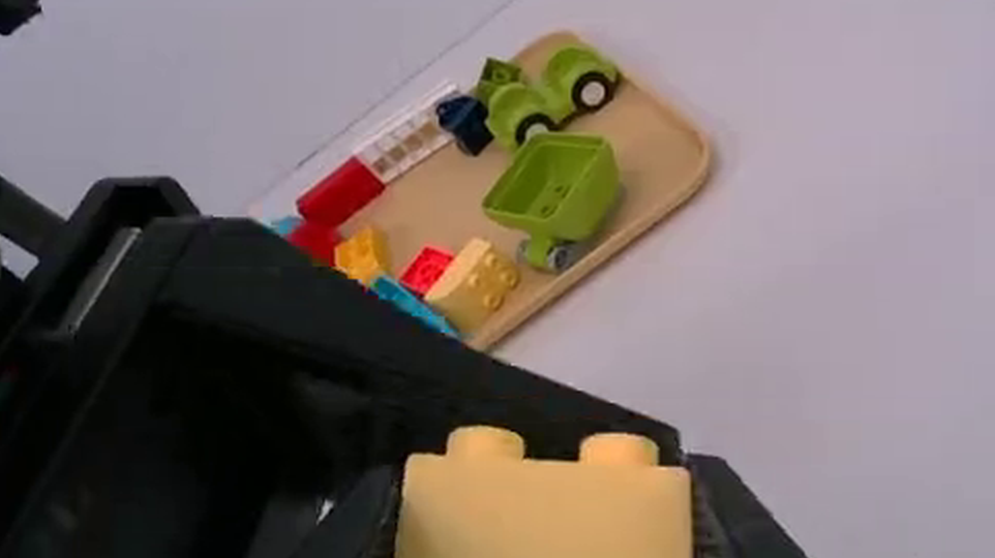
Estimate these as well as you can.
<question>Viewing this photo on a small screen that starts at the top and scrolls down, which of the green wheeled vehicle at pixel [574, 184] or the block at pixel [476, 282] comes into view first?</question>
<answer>The green wheeled vehicle.</answer>
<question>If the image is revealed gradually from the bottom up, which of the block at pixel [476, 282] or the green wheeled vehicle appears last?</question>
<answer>The green wheeled vehicle.</answer>
